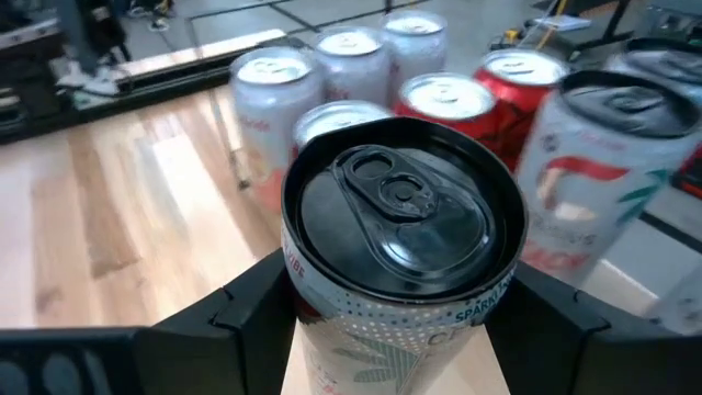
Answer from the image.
Operator: The dark lid seen at (403, 202) — how wide is it in reality?
A: 2.1 in
B: 1.3 in
C: 0.8 in
D: 0.5 in
Robot: A
